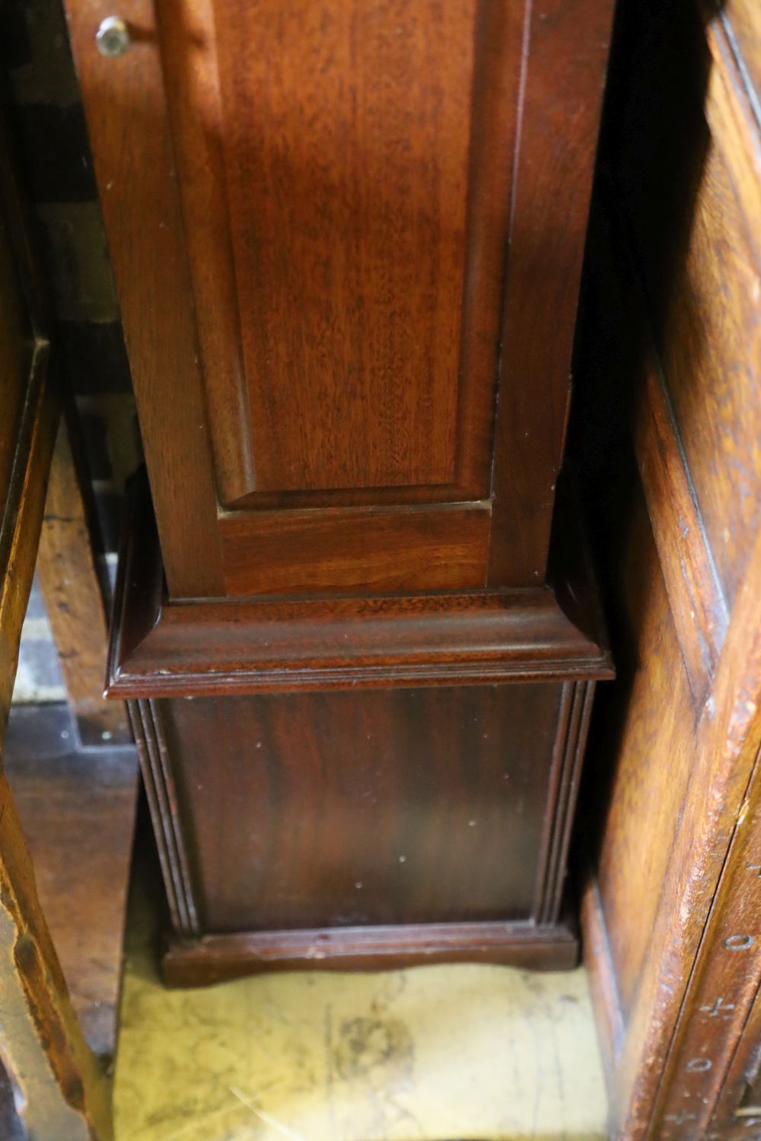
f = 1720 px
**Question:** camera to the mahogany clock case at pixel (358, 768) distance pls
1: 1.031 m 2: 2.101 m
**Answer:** 1

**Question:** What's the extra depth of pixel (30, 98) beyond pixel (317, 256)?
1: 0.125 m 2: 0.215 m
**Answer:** 1

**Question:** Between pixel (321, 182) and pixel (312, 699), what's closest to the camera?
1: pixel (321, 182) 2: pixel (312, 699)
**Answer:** 1

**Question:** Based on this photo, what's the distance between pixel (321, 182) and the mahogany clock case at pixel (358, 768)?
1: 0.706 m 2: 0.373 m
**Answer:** 2

